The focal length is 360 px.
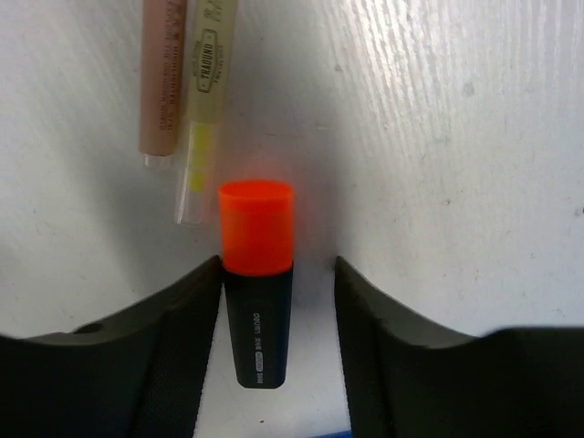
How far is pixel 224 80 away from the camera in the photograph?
11.0 centimetres

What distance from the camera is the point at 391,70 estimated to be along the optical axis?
0.114 meters

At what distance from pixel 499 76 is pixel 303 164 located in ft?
0.229

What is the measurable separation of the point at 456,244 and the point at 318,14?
0.100m

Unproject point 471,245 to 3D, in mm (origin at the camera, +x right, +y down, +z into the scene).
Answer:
(73, 9, 145)

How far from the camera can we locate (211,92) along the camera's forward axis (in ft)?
0.357

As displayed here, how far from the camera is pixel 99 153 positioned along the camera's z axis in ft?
0.419

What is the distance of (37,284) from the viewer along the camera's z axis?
0.515 ft

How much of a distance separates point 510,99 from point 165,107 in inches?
4.44

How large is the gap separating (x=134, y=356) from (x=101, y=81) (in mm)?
94

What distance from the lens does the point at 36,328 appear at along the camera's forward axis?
0.170m

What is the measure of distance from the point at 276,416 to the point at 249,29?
0.633ft

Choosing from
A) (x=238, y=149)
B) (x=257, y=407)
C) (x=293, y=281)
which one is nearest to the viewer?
(x=238, y=149)

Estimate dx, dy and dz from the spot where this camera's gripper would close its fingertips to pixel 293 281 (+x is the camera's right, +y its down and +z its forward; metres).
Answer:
(0.007, 0.008, 0.005)

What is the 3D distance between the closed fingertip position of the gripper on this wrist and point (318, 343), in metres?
0.051

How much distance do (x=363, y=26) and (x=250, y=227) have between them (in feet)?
0.239

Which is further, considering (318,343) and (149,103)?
(318,343)

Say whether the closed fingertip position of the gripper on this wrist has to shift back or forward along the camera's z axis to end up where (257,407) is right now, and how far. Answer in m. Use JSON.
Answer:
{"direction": "forward", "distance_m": 0.048}

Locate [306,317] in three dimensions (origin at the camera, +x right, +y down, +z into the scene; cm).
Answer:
(0.6, 4.3, 16.5)

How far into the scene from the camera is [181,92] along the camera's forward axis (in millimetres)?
116

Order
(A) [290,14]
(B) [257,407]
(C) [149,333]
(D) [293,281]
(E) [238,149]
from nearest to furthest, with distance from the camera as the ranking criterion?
1. (C) [149,333]
2. (A) [290,14]
3. (E) [238,149]
4. (D) [293,281]
5. (B) [257,407]

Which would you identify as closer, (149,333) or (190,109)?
(149,333)

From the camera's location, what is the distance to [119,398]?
0.061 metres

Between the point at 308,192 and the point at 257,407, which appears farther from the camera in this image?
the point at 257,407

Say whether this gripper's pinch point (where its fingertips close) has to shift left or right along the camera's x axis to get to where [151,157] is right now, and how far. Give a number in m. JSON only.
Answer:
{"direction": "left", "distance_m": 0.044}

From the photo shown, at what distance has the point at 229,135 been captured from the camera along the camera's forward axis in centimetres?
12.4

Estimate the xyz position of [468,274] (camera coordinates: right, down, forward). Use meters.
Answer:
(0.075, 0.021, 0.152)
